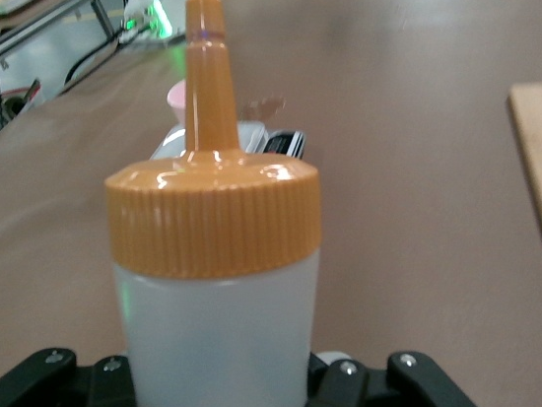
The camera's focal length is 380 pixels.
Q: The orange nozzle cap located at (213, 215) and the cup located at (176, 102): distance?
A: 382 mm
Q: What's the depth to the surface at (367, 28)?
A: 752 mm
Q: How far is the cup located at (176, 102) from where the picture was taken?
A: 426 mm
